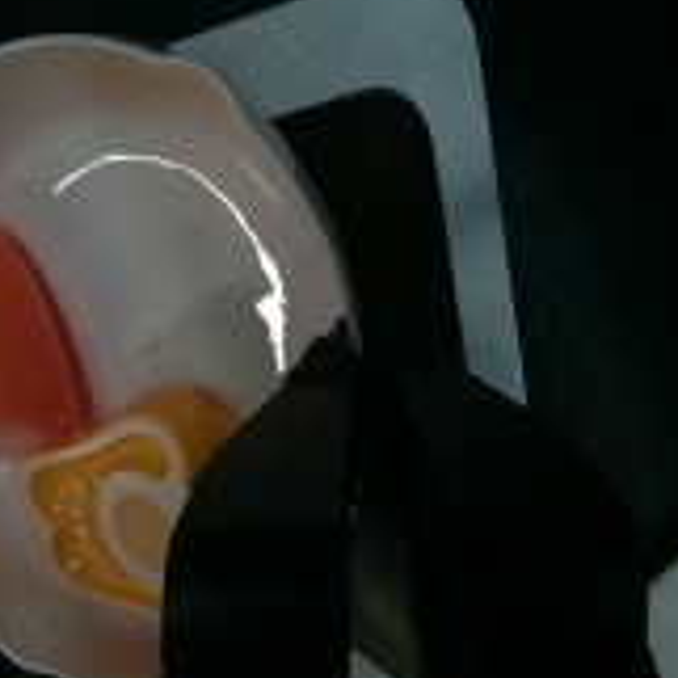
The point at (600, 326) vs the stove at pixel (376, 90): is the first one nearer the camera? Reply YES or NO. NO
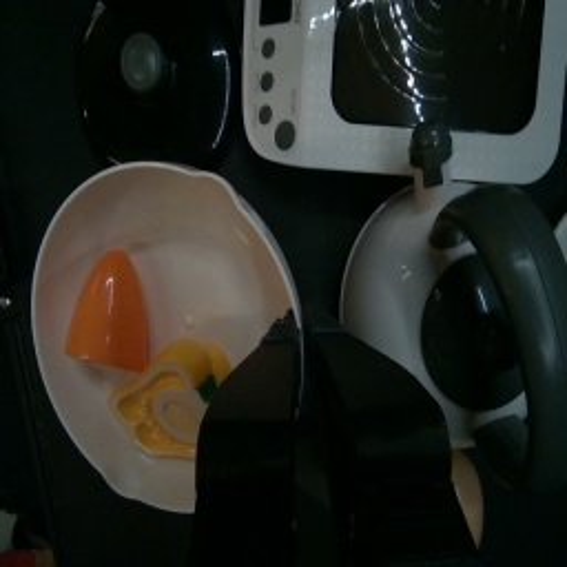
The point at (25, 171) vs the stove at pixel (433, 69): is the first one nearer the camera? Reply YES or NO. NO
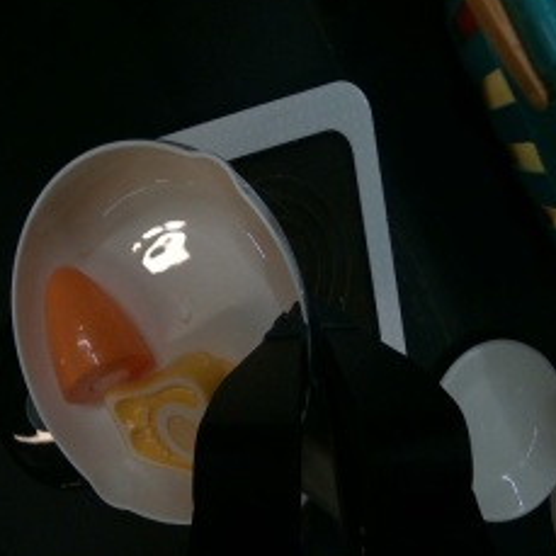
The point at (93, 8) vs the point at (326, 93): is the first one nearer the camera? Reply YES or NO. NO
